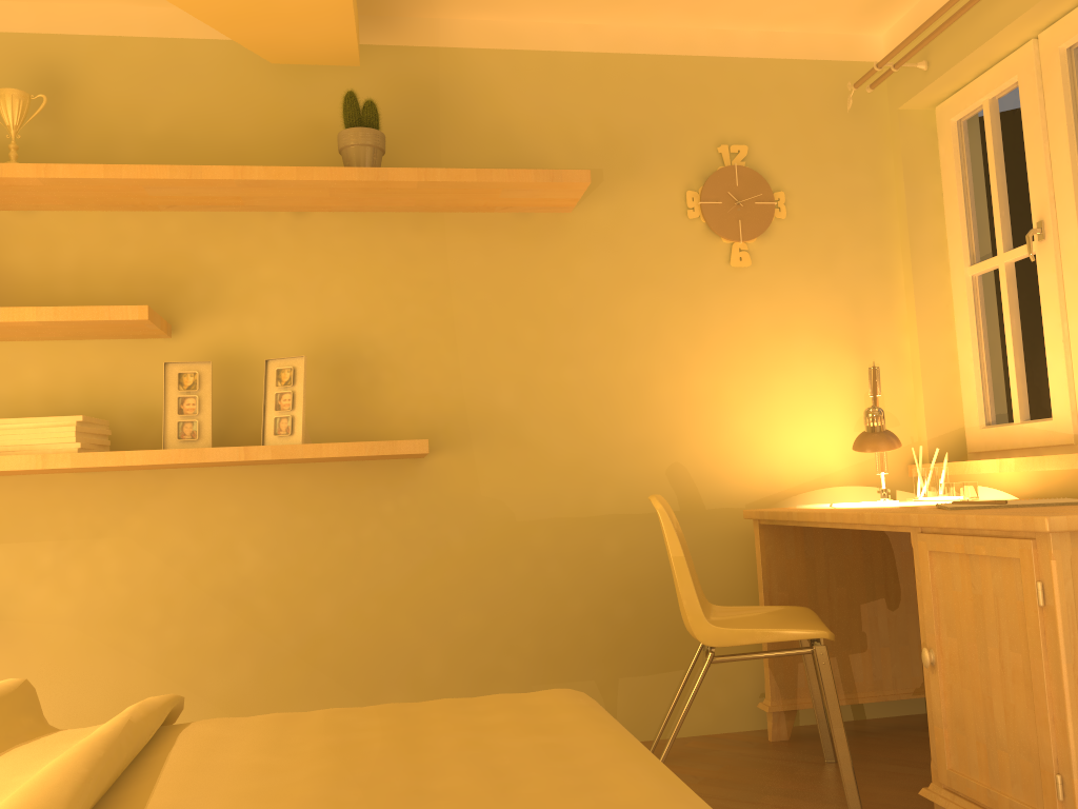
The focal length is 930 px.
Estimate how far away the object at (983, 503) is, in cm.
220.3
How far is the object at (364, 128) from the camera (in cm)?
285.2
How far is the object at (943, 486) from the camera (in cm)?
289.1
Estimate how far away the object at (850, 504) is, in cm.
287.8
